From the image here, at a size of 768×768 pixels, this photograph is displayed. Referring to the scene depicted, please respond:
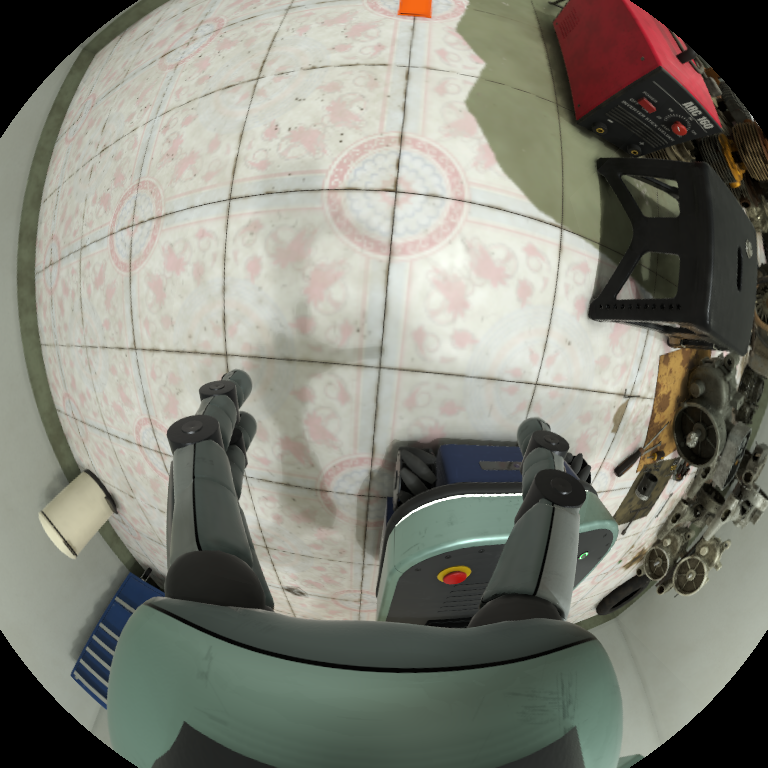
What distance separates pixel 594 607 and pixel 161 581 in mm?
2855

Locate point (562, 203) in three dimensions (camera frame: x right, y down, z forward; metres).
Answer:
(0.322, -0.326, 0.346)

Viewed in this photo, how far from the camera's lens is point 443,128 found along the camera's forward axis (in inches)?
12.32

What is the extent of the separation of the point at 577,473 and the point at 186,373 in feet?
2.751

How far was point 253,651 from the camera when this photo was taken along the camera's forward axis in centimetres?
1.8

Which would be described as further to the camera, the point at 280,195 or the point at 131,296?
the point at 131,296

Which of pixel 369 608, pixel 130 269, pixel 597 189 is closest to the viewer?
pixel 597 189

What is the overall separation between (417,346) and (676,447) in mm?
965

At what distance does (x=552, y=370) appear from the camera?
459 mm

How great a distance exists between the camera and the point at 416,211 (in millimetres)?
375

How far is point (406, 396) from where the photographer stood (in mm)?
488

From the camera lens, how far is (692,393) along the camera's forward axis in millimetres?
400

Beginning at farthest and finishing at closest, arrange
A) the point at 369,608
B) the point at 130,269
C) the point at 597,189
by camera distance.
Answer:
the point at 369,608
the point at 130,269
the point at 597,189

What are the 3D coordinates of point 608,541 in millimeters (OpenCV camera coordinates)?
(383, 269, 302)

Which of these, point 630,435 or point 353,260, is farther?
point 630,435

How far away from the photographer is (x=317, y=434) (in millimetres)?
524

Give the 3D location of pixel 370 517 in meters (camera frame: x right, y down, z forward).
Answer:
(-0.032, 0.319, 0.604)

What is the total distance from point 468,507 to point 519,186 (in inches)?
20.36

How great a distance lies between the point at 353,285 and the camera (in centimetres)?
42.2

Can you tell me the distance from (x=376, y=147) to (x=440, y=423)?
1.664 ft

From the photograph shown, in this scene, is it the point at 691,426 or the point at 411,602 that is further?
the point at 691,426

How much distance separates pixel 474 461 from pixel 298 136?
644 millimetres

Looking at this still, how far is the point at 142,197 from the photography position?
0.341m
